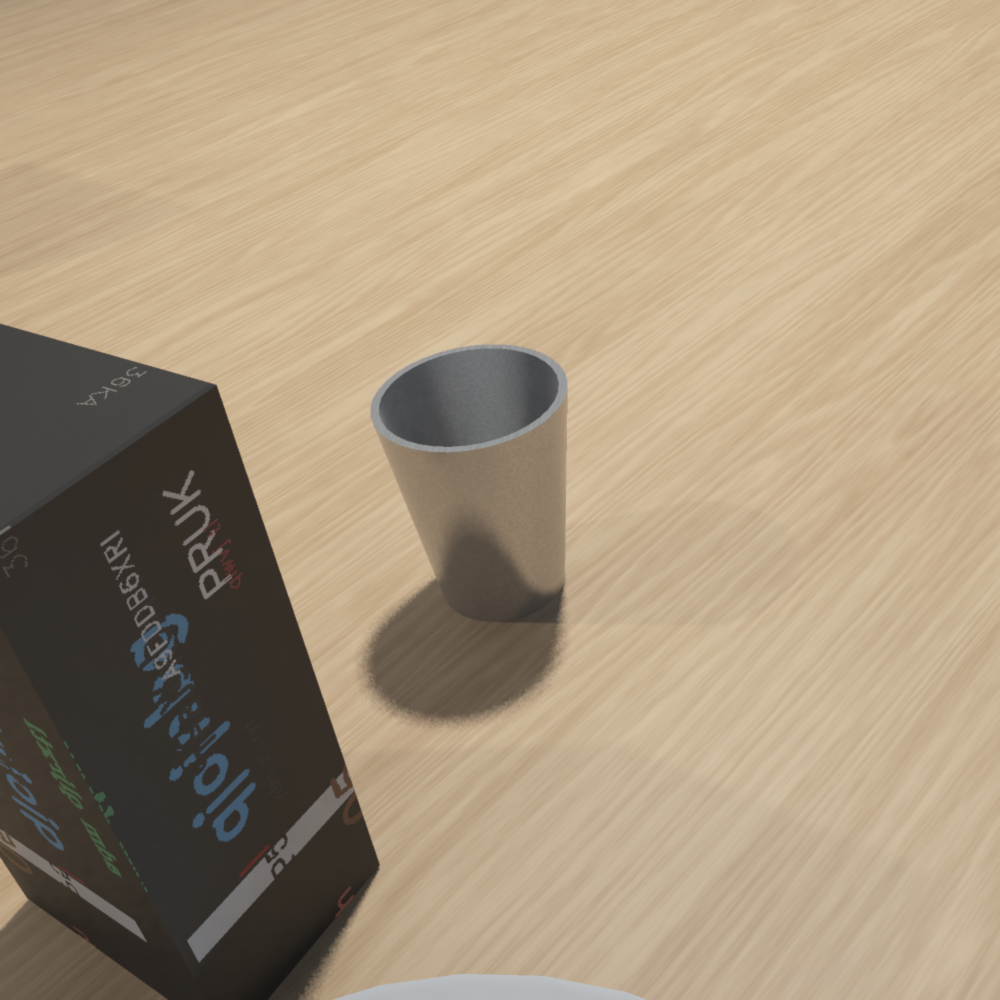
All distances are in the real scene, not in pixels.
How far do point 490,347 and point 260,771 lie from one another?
18.9cm

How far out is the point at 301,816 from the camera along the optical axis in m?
0.31

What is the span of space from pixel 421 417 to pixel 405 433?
1.0cm

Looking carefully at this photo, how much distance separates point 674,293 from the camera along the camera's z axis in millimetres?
614

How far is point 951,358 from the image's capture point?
52.5 centimetres

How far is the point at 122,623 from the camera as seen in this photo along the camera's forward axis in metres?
0.24

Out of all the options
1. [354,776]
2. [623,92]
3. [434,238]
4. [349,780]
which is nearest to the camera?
[349,780]

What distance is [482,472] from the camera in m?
0.38

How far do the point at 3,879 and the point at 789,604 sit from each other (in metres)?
0.28

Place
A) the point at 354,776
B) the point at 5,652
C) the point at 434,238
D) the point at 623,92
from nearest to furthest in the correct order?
the point at 5,652 → the point at 354,776 → the point at 434,238 → the point at 623,92

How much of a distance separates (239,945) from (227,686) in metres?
0.08

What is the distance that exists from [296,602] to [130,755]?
201mm

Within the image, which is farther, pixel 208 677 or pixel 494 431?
pixel 494 431

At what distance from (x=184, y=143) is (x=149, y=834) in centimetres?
79.3

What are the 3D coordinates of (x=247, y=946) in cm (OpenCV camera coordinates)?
(-6.7, 11.8, 30.5)

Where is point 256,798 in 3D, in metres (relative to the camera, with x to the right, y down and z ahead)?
(-0.062, 0.076, 0.293)

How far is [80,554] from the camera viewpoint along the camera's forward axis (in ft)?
0.75

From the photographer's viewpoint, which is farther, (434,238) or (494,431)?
(434,238)

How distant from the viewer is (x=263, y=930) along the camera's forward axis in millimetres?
309

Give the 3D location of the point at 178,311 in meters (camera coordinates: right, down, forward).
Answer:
(-0.192, -0.112, 0.687)

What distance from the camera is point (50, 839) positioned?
29.4 cm

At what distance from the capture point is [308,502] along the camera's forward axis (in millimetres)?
508
